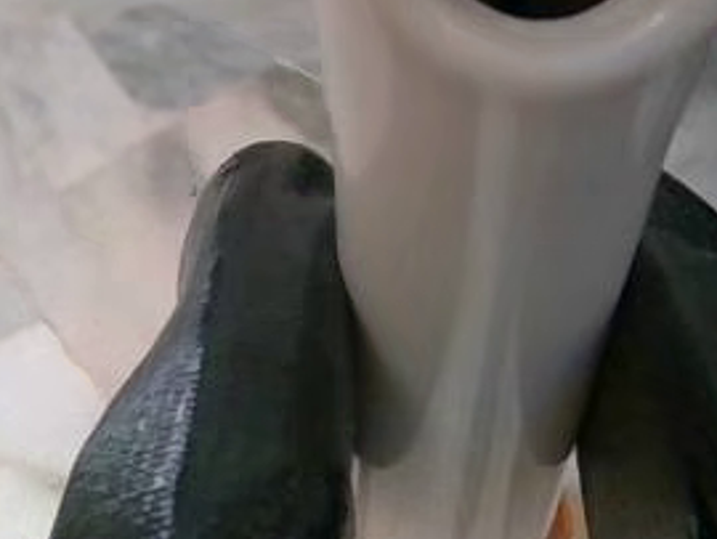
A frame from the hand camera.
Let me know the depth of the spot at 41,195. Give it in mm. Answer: 1132 mm
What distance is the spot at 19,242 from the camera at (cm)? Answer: 109.2 cm
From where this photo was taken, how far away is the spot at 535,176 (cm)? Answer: 6.2 cm
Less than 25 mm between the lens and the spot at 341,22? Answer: no
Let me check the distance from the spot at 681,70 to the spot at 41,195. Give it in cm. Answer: 112.8 cm
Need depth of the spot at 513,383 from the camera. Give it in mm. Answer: 78 mm
